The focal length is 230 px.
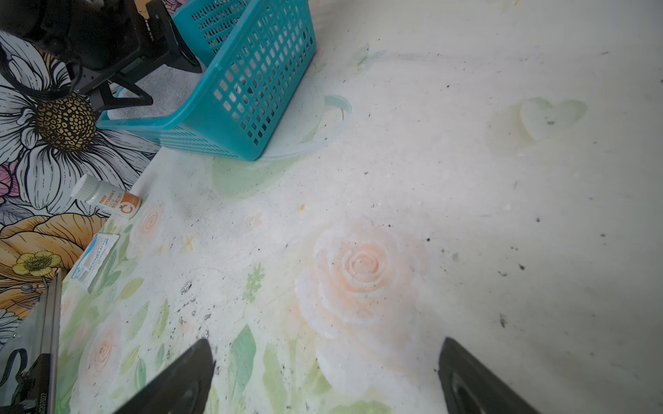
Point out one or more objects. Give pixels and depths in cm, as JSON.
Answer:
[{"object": "table", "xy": [466, 215], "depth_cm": 15.6}]

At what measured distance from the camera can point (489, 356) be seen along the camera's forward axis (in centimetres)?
12.4

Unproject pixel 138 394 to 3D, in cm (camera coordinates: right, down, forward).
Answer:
(-5.3, 4.7, 6.5)

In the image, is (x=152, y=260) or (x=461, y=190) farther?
(x=152, y=260)

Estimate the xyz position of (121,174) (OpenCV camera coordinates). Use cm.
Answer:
(-45.6, -9.5, 52.0)

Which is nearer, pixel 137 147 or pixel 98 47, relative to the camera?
pixel 98 47

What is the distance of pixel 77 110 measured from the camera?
0.44 m

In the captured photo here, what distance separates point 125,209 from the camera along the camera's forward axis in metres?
0.41

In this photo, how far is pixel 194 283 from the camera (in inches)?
10.58

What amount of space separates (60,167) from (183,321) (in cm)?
46.4

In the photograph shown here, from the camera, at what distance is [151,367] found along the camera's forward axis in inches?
9.81

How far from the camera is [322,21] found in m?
0.36

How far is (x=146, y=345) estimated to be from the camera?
0.27m

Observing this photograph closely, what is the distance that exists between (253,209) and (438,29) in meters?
0.26

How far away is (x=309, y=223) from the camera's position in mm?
220

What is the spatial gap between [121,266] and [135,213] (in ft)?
0.33

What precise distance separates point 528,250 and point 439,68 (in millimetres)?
172

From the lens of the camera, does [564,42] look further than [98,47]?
No
